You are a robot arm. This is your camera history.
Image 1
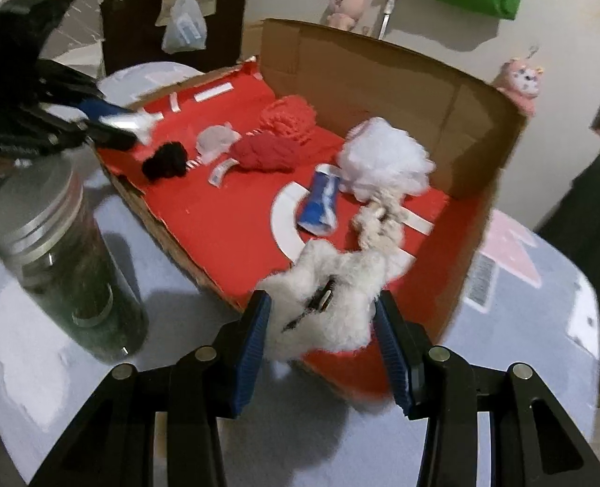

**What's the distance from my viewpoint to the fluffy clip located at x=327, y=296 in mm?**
121 mm

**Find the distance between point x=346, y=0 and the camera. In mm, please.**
830 mm

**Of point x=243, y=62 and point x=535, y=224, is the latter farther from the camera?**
yes

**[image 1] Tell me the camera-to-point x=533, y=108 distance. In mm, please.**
694 mm

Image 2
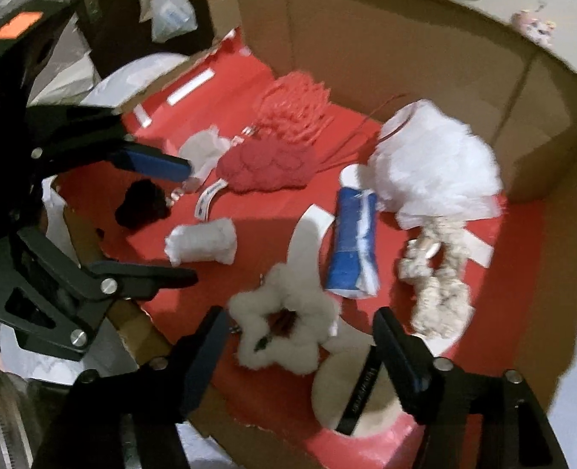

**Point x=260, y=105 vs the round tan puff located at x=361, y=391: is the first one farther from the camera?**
yes

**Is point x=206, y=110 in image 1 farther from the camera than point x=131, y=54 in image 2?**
no

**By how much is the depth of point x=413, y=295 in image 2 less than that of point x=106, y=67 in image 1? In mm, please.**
685 mm

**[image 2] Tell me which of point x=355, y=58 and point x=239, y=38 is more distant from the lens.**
point x=239, y=38

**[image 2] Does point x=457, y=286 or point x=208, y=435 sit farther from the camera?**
point x=457, y=286

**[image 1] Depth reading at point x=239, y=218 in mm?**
249 mm

